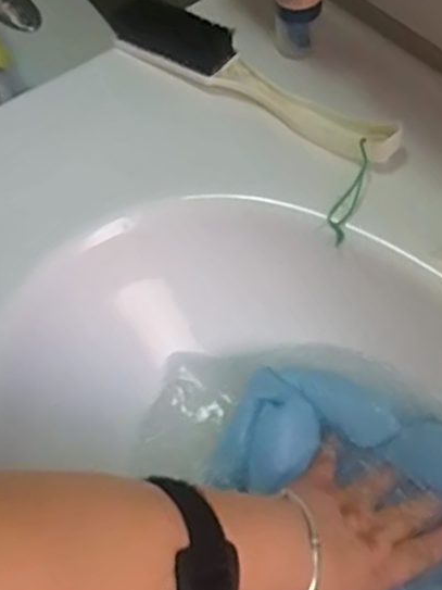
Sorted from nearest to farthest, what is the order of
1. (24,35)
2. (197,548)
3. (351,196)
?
(197,548) < (351,196) < (24,35)

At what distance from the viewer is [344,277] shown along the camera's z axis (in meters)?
0.464

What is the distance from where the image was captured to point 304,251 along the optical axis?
0.472m

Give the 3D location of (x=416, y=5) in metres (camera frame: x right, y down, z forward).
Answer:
(0.142, -0.210, 0.491)

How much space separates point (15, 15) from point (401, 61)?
526 millimetres

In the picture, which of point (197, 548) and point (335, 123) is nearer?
point (197, 548)

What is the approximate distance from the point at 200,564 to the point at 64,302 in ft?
0.722

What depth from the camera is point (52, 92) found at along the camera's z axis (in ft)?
1.673

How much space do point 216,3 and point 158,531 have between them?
40.9 centimetres

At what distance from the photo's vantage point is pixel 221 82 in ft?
1.586

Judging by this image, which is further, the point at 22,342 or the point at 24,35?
the point at 24,35

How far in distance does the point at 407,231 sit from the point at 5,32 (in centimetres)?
57.4

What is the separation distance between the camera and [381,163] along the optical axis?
45.7 centimetres

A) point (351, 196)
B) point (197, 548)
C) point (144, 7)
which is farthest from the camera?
point (144, 7)

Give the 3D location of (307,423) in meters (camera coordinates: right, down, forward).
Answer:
(0.056, 0.080, 0.456)

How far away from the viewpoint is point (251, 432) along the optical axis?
457mm

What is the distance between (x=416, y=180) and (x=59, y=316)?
252 millimetres

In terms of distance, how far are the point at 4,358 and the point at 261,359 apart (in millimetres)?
169

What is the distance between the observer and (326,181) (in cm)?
49.2

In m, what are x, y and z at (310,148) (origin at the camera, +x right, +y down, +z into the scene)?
(0.063, -0.104, 0.493)

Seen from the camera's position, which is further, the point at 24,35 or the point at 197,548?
the point at 24,35

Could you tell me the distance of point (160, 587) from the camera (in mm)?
305

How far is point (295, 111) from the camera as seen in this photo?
48.8 centimetres
